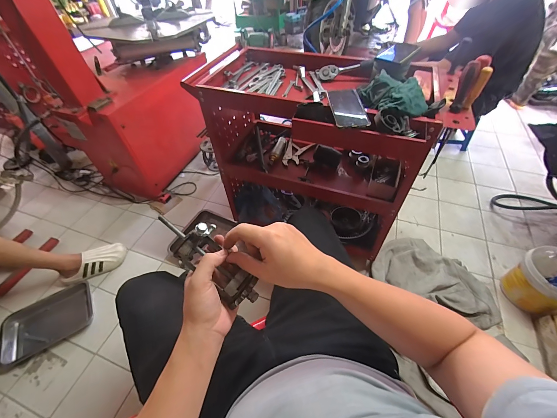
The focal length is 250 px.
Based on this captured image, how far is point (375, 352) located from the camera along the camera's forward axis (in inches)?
16.45

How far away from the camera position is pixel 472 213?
119.9 centimetres

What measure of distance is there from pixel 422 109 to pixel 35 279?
1616 millimetres

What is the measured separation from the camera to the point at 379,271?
3.308 feet

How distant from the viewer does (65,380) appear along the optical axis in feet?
2.777

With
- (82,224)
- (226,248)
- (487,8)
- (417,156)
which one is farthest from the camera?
(82,224)

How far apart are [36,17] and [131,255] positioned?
0.890 m

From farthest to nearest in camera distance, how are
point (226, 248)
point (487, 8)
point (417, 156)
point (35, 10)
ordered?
point (487, 8)
point (35, 10)
point (417, 156)
point (226, 248)

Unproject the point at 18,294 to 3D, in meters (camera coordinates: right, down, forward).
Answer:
(-1.104, 0.363, 1.050)

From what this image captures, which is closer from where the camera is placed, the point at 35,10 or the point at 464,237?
the point at 35,10

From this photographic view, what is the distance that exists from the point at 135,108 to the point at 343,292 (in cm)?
136.3

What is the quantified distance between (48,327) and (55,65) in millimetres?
1000

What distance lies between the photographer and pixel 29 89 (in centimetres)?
130.6

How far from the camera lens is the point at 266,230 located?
11.40 inches

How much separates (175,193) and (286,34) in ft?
6.694

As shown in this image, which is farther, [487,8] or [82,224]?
[82,224]

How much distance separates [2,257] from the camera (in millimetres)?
829

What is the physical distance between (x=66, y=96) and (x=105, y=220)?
0.611 m

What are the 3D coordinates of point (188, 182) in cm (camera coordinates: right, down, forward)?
(-53.3, -15.5, 145.6)

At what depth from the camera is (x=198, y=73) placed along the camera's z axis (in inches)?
30.57

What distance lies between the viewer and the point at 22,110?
122.5 centimetres

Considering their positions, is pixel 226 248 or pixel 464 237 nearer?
pixel 226 248

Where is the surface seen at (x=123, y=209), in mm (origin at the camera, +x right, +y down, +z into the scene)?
(-835, 3, 1334)
